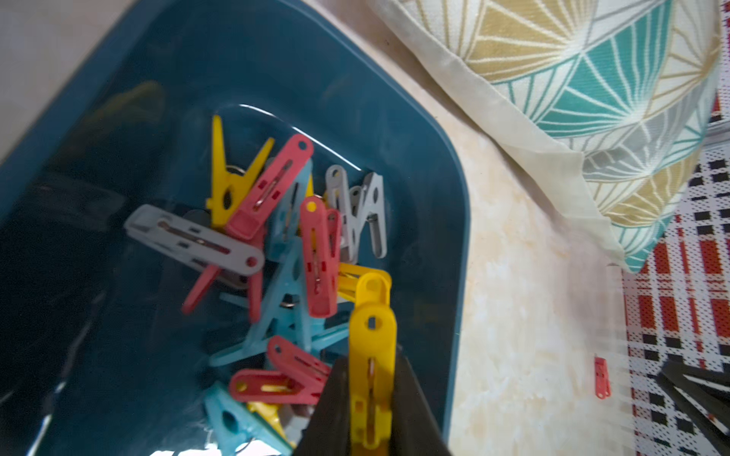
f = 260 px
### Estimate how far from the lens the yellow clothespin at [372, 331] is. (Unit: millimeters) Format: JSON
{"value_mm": 70}

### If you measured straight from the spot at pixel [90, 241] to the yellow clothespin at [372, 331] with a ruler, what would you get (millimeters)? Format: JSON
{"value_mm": 109}

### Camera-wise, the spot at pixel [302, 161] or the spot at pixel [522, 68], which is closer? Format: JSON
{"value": "spot at pixel [302, 161]"}

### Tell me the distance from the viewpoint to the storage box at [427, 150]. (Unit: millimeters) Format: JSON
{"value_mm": 158}

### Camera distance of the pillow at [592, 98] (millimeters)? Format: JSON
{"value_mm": 174}

